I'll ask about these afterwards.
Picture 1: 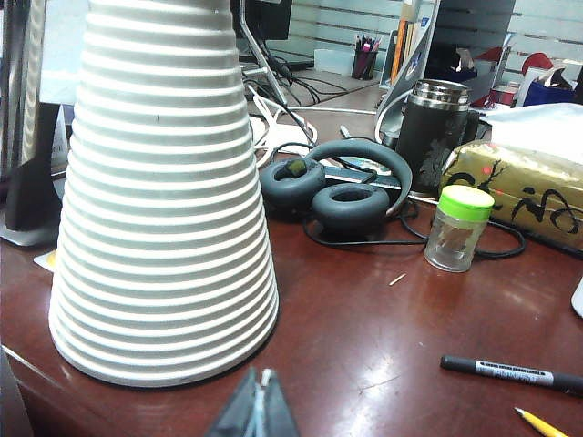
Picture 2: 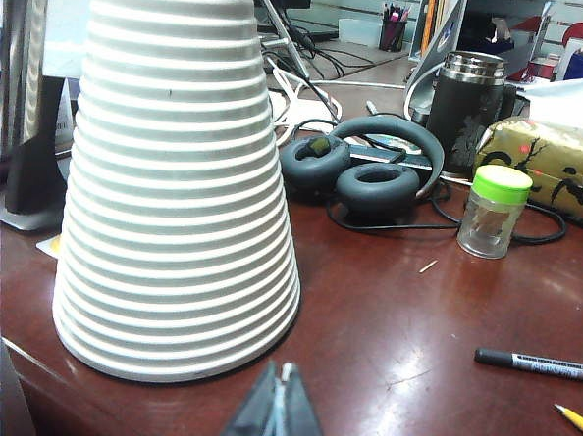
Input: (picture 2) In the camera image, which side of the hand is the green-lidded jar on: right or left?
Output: right
